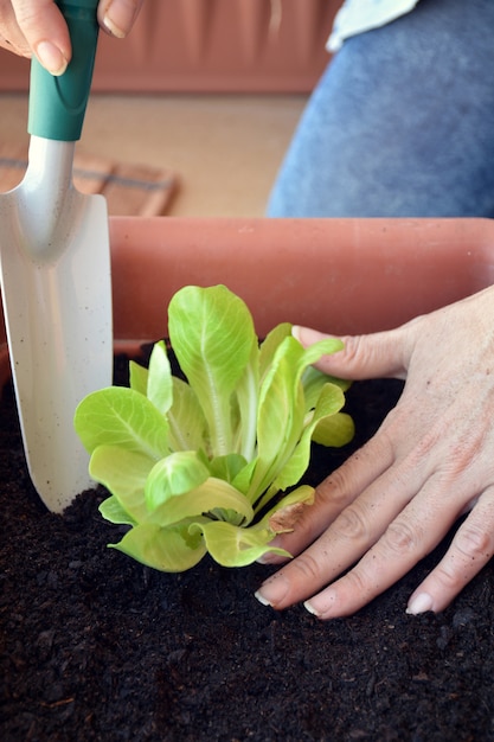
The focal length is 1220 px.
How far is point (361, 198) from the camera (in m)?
0.904
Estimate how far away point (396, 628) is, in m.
0.616
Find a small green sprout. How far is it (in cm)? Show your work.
Position in the image: (212, 435)
Endpoints: (136, 558), (283, 324)
Size in pixels = sqrt((283 - 136)**2 + (558 - 324)**2) = 276 px
Actual size ~ 14.0 cm
Depth = focal length * actual size / size in pixels = 1220 * 14.0 / 276 = 61.9 cm
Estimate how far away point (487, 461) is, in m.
0.645
